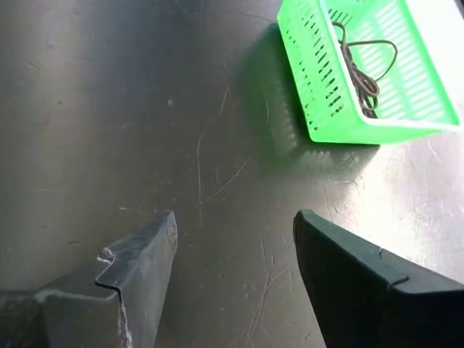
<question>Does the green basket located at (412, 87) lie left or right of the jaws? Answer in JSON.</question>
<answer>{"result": "right"}</answer>
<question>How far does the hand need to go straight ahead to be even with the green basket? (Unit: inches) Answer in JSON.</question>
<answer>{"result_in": 6.9}</answer>
